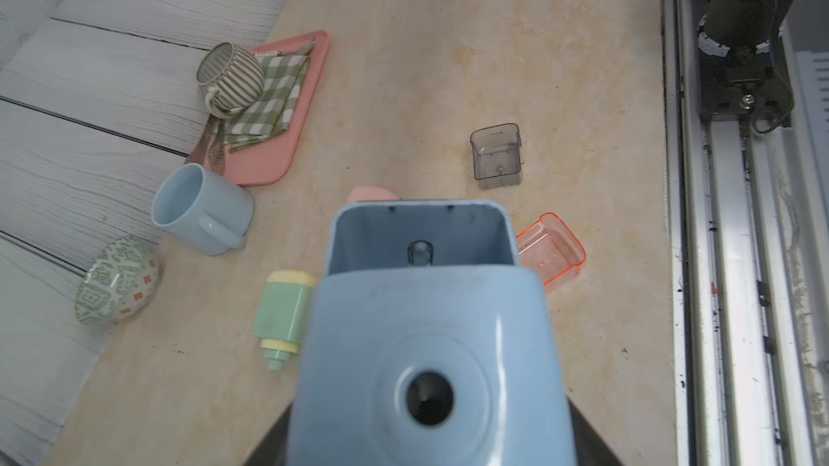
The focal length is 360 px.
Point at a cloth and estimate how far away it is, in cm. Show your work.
Position in the image: (265, 119)
Edge pixels: (245, 147), (290, 54)
Size in the image = sqrt((290 - 245)**2 + (147 - 54)**2) = 103 px
Real size ~ 17.3 cm
Distance = focal length * real size / size in the image = 360 * 17.3 / 103 = 60.5 cm
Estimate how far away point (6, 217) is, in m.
0.441
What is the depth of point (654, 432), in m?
0.267
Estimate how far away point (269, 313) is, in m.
0.340
